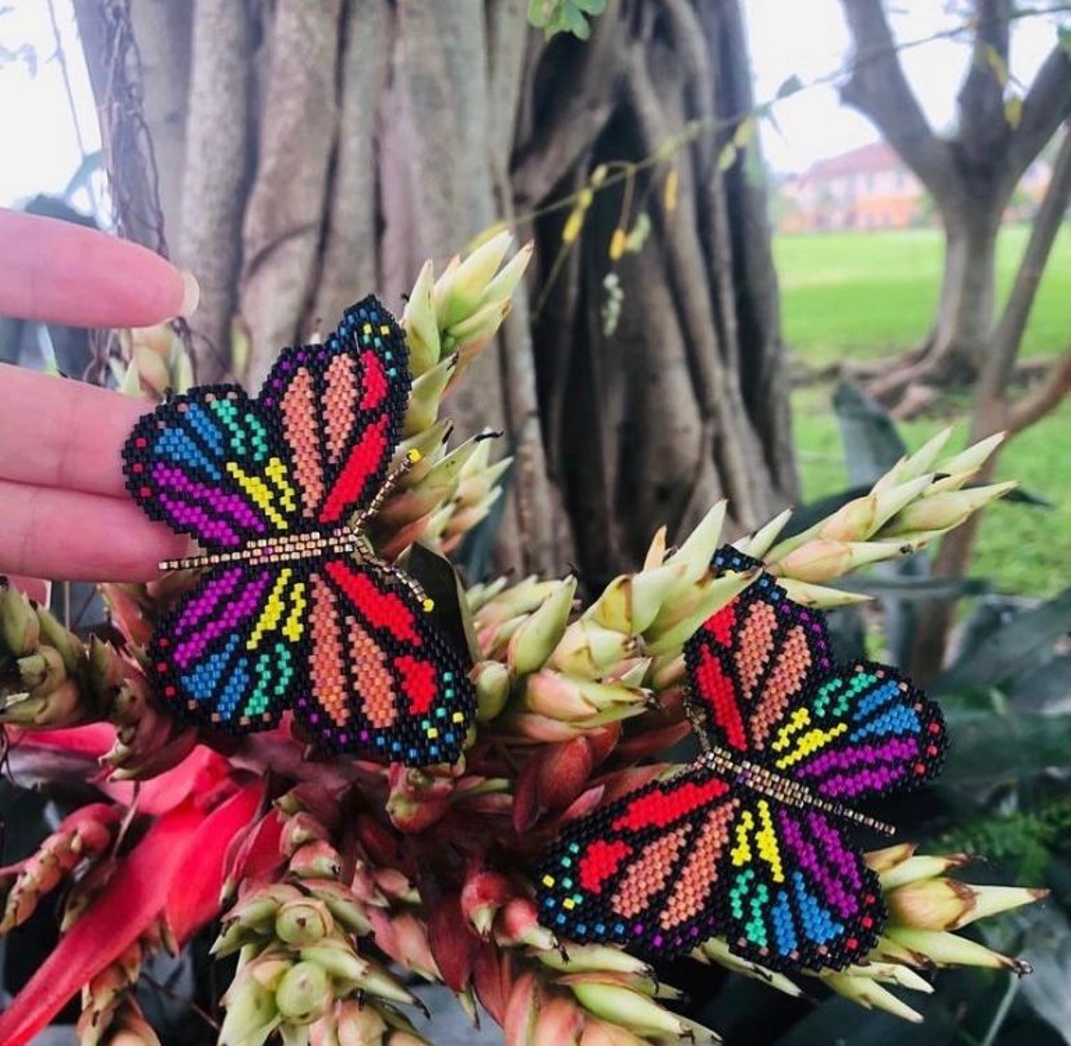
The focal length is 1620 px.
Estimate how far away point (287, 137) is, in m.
0.344
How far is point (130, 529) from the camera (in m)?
0.258
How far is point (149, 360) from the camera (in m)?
0.291
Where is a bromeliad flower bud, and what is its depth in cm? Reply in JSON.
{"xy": [953, 903], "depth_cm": 23.3}
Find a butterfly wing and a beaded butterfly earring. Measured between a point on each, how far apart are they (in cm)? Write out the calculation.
Butterfly wing: at (710, 877), depth ≈ 23.6 cm
Beaded butterfly earring: at (299, 552), depth ≈ 24.9 cm
Gap across the image ≈ 7.8 cm
Depth gap = 24.9 − 23.6 = 1.3 cm
Straight-line distance = √(gap across the image² + depth gap²) = √(7.8² + 1.3²) = 7.9 cm
